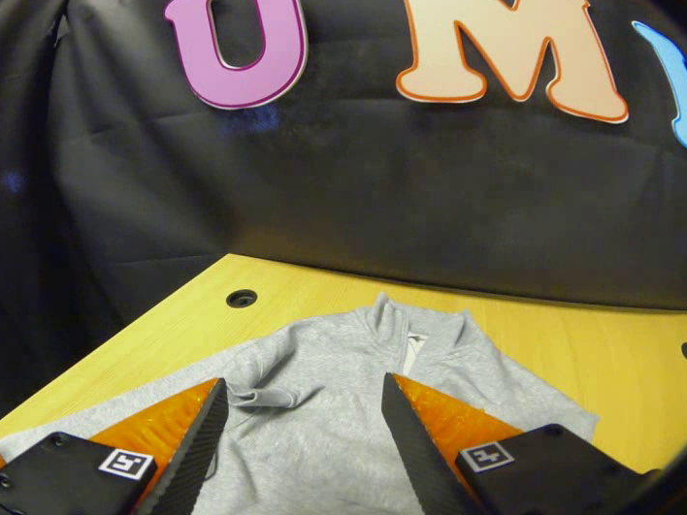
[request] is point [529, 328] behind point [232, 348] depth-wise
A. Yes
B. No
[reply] A
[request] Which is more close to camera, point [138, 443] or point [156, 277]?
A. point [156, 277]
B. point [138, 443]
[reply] B
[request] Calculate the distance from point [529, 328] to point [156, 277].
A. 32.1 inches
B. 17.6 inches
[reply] A
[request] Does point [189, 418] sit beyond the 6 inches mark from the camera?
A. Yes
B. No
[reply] B
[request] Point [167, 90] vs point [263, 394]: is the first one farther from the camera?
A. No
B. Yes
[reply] B
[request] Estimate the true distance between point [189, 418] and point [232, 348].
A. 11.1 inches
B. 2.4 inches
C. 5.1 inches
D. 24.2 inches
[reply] A
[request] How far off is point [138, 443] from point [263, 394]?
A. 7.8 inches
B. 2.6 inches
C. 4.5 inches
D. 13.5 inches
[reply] A
